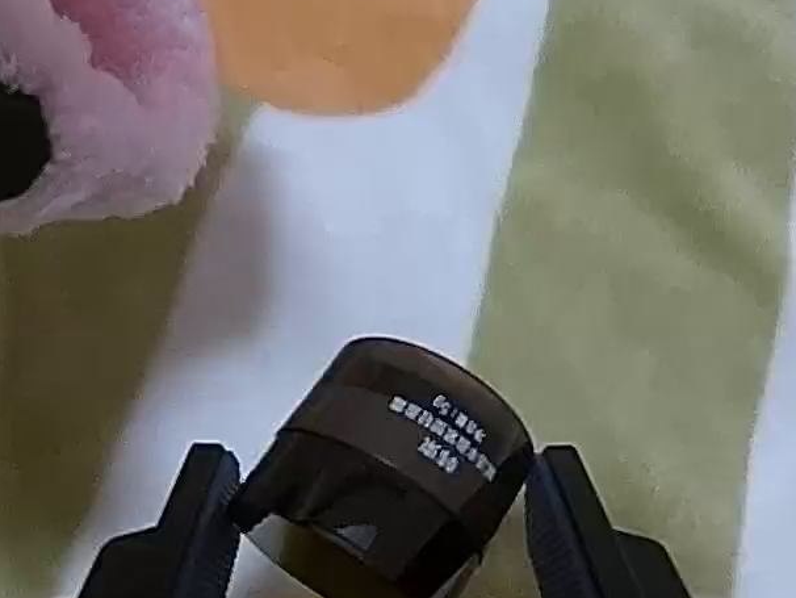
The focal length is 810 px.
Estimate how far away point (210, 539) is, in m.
0.096
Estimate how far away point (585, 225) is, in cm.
18.5
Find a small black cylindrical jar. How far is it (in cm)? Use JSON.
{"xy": [389, 486], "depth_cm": 10.2}
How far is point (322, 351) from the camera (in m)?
0.176
